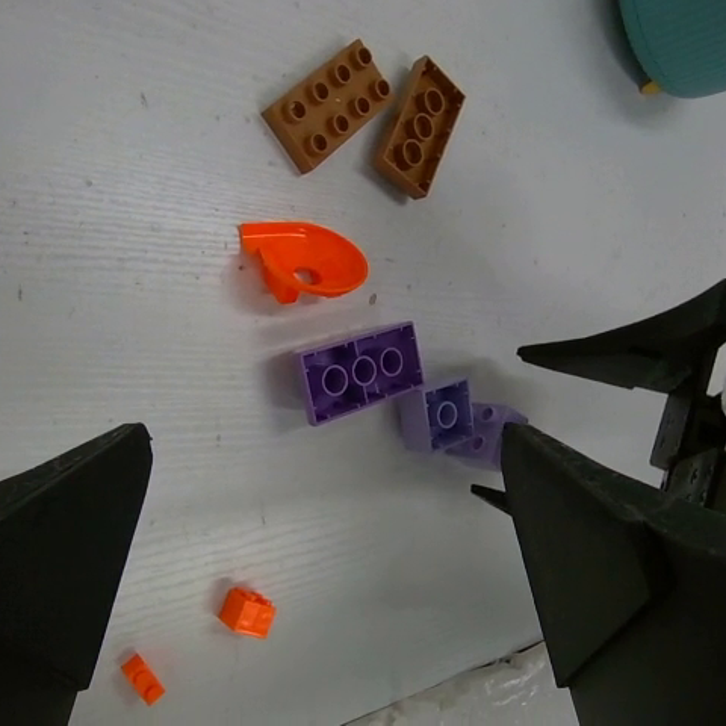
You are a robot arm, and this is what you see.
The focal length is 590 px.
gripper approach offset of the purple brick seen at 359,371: 8.7cm
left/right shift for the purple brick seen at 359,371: right by 1.3cm
